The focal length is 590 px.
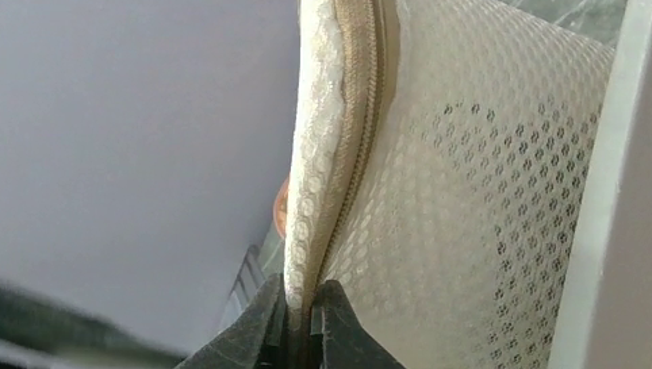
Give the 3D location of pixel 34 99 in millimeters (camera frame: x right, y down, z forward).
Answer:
(-322, -93, 652)

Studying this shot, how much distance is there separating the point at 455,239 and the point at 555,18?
337 mm

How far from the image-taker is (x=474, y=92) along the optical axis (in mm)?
149

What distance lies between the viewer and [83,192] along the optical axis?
0.708 m

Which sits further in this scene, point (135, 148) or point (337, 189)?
point (135, 148)

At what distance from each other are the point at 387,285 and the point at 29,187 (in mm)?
652

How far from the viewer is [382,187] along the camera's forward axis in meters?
0.139

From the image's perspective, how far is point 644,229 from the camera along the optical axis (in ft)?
0.412

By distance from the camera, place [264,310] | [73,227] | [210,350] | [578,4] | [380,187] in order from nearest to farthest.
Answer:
[210,350]
[264,310]
[380,187]
[578,4]
[73,227]

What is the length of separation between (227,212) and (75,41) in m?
0.277

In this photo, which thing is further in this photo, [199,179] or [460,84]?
[199,179]

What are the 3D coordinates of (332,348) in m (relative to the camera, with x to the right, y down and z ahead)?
(0.001, 0.026, 0.093)

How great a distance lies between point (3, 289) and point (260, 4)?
54.7cm

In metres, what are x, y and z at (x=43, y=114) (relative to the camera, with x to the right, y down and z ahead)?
(-0.315, -0.078, 0.661)

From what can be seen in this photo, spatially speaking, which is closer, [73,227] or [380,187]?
[380,187]

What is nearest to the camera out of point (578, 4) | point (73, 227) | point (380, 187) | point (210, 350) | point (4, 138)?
point (210, 350)

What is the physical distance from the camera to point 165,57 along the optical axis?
0.685 metres

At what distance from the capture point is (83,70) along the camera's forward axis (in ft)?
2.164

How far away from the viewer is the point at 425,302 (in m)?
0.144

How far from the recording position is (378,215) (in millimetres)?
139

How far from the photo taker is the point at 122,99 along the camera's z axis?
2.246 ft

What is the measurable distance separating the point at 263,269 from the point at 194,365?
69.8cm

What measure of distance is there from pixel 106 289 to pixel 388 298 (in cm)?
70.5
